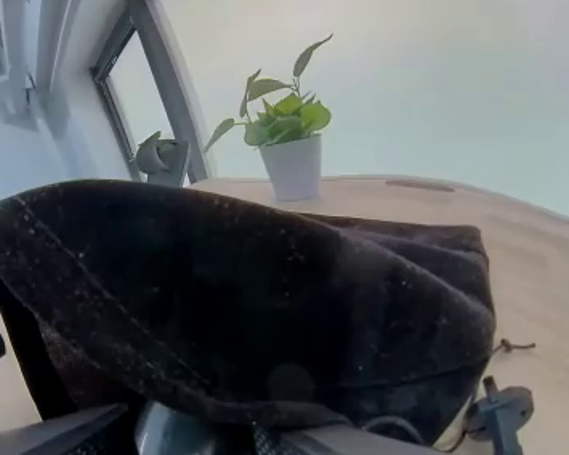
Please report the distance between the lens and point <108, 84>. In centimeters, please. 148.8
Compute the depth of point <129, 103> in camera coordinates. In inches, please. 58.5
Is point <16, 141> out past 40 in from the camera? Yes.
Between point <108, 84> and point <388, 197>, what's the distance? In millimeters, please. 2095
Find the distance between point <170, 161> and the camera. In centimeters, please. 88.4
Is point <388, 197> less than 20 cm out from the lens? No.
